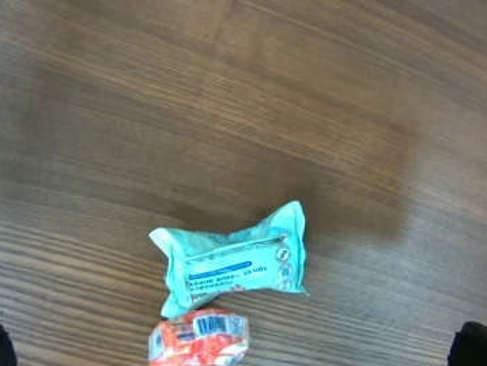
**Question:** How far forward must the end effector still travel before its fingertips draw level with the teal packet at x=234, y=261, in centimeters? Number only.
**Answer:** 20.4

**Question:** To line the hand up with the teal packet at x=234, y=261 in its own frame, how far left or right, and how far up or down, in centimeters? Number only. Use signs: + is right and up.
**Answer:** (-0.1, -12.1)

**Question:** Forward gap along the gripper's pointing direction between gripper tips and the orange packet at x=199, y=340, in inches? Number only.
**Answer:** 6.9

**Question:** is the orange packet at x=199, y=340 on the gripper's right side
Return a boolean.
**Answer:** False

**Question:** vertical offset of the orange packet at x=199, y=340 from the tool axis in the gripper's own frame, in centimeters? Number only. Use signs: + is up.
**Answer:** -17.2

